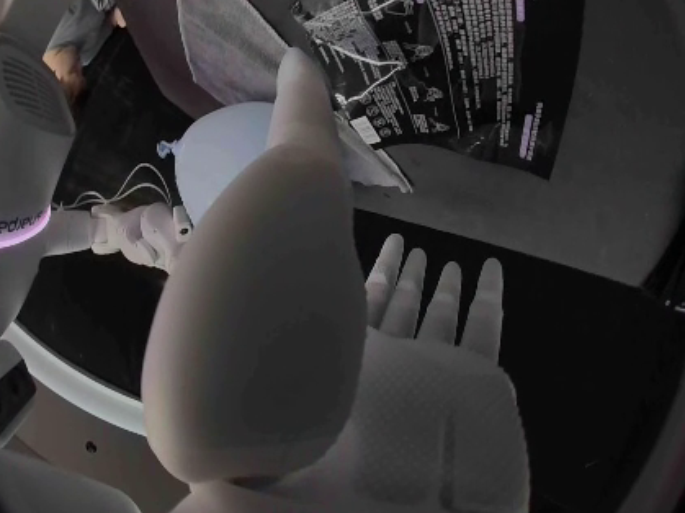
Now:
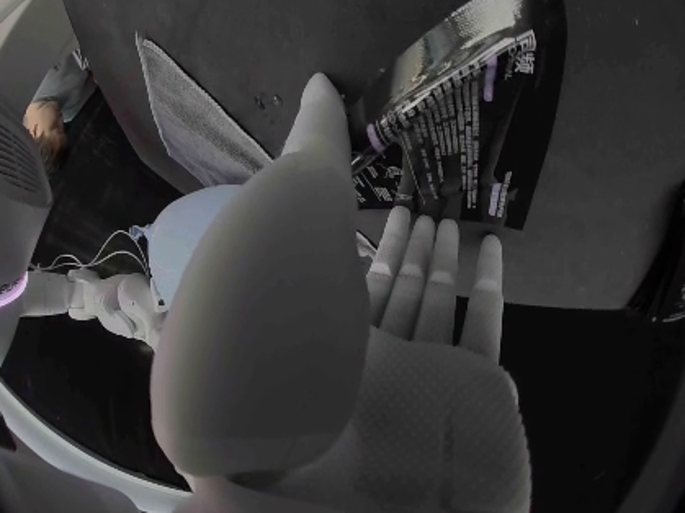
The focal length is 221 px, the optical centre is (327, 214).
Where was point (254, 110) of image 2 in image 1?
[295, 11]
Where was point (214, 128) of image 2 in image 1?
[249, 37]
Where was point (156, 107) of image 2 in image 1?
[185, 23]
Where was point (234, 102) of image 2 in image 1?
[274, 4]
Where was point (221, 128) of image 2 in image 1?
[256, 36]
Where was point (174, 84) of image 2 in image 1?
out of view
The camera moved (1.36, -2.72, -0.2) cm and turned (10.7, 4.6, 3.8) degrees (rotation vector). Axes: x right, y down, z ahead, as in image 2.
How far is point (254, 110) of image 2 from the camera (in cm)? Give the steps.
Match in image 1: (295, 11)
Lens distortion: too large to triangulate
Depth ≈ 15.7 cm
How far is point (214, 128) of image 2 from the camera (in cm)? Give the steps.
Match in image 1: (249, 37)
Lens distortion: too large to triangulate
Depth ≈ 19.8 cm
